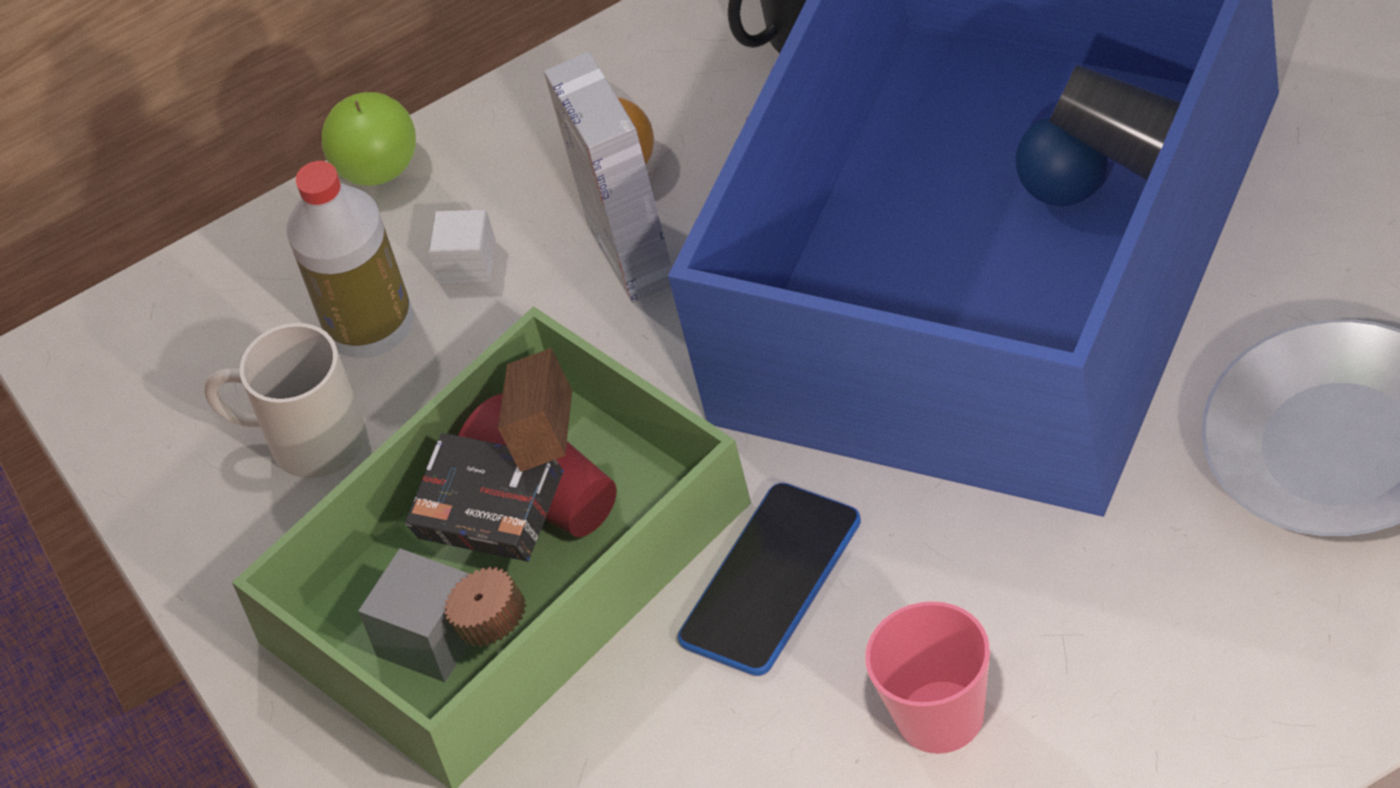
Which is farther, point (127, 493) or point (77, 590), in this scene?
point (77, 590)

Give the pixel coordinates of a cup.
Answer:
(1115, 118)

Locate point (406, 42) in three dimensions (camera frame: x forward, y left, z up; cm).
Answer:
(343.0, 24.7, 29.5)

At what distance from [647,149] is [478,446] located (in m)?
0.325

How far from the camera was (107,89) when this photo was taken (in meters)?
3.289

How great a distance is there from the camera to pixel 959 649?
272.4 cm

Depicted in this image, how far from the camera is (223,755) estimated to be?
3776 mm

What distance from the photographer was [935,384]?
2770 millimetres

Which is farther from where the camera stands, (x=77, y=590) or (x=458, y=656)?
(x=77, y=590)

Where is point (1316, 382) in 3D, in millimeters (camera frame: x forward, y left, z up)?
(2854, -431, 8)

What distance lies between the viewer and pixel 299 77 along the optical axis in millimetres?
3392

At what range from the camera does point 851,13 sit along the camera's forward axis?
9.812ft

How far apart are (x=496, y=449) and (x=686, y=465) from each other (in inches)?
5.77

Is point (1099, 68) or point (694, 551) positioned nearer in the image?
point (694, 551)

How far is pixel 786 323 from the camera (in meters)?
2.781

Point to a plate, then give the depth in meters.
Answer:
(1311, 428), 2.832 meters

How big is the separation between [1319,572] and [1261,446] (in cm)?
11.1

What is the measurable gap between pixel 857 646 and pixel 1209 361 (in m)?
0.334

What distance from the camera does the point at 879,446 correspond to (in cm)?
285.9
